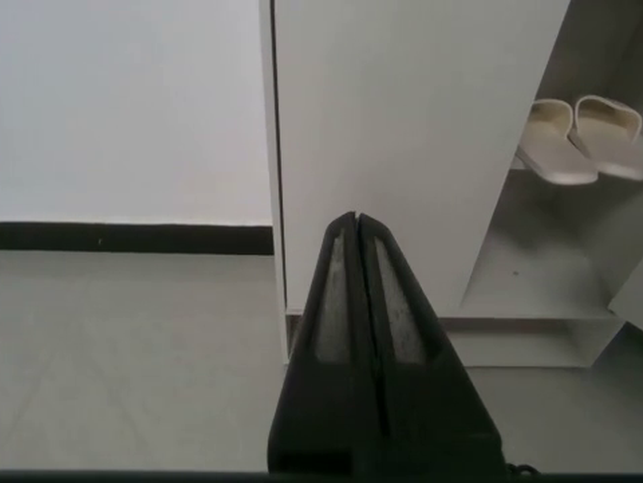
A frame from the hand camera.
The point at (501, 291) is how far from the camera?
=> I'd say 56.6 centimeters.
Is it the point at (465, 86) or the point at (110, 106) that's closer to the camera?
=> The point at (465, 86), by the look of it.
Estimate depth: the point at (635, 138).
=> Around 47.7 centimeters.
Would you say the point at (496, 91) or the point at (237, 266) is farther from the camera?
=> Probably the point at (237, 266).
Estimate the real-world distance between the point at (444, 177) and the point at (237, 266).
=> Straight line: 42.9 centimeters.
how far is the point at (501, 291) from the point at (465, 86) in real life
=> Best guess: 31.1 centimeters.
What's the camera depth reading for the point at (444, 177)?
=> The point at (444, 177) sits about 40.0 centimeters away.
